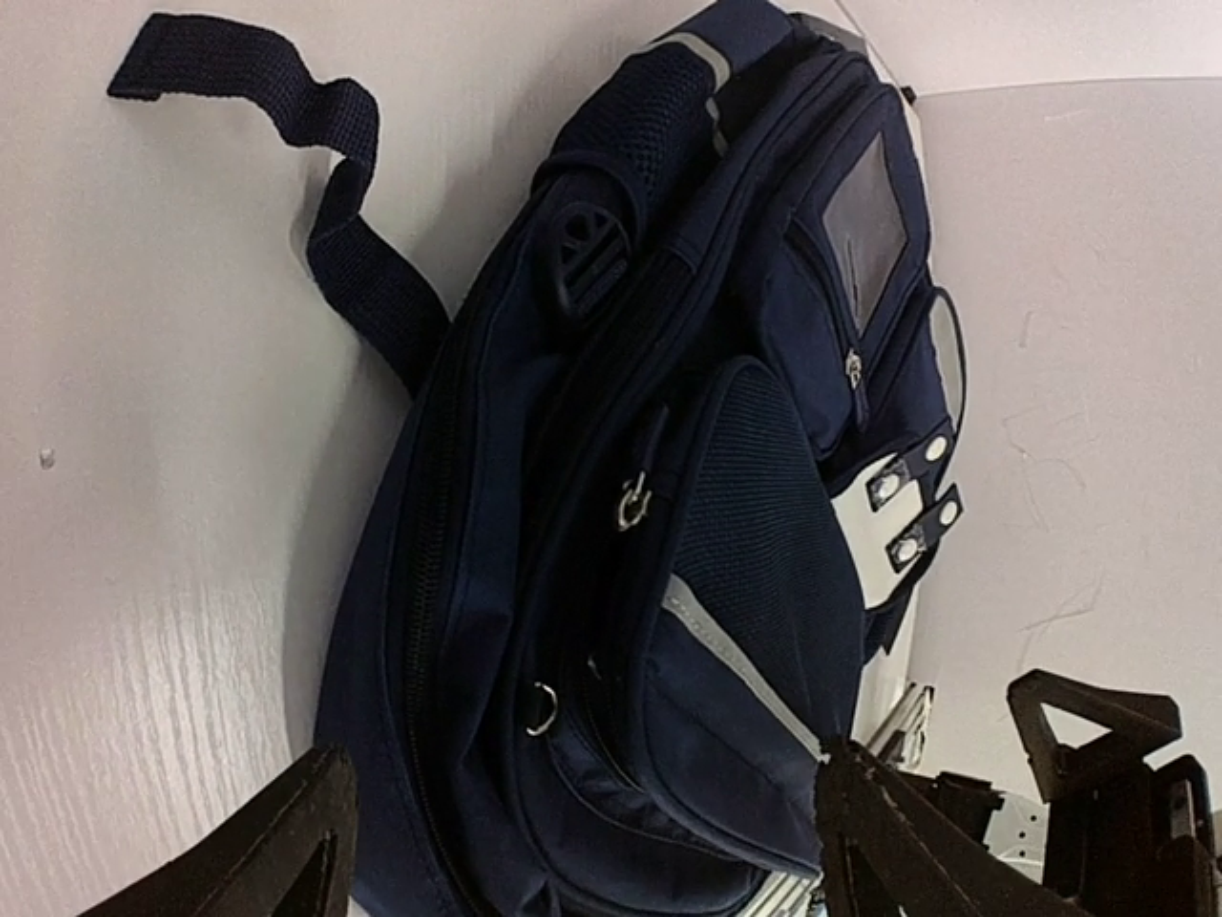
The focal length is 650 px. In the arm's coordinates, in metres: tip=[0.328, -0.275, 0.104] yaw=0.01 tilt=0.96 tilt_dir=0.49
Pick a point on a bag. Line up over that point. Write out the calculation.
Bag: at (663, 507)
Going straight down, the gripper lands at: (360, 664)
Error right in the picture ~ 0.069 m
Error up in the picture ~ 0.032 m
Picture right, in the arm's axes = (cos(yaw), sin(yaw)) = (cos(0.01), sin(0.01)) = (1.000, 0.010)
Picture up, in the arm's axes = (-sin(yaw), cos(yaw)) = (-0.010, 1.000)
Move = error right * picture right + error up * picture up = 0.069 * (1.000, 0.010) + 0.032 * (-0.010, 1.000) = (0.069, 0.033) m
Target = tip + move = (0.328, -0.275) + (0.069, 0.033) = (0.397, -0.242) m
Length of the move = sqrt(0.069**2 + 0.033**2) = 0.076 m
Lined up before moving (within 0.02 m)? 0.076 >= 0.02, so no
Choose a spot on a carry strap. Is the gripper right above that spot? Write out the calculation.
Carry strap: at (193, 56)
Going straight down, the gripper lands at: (360, 664)
Error right in the picture ~ -0.038 m
Error up in the picture ~ 0.141 m
Picture right, in the arm's axes = (cos(yaw), sin(yaw)) = (cos(0.01), sin(0.01)) = (1.000, 0.010)
Picture up, in the arm's axes = (-sin(yaw), cos(yaw)) = (-0.010, 1.000)
Move = error right * picture right + error up * picture up = -0.038 * (1.000, 0.010) + 0.141 * (-0.010, 1.000) = (-0.039, 0.141) m
Target = tip + move = (0.328, -0.275) + (-0.039, 0.141) = (0.289, -0.134) m
Length of the move = sqrt((-0.039)**2 + 0.141**2) = 0.146 m
Lined up (within 0.02 m)? 0.146 >= 0.02, so no
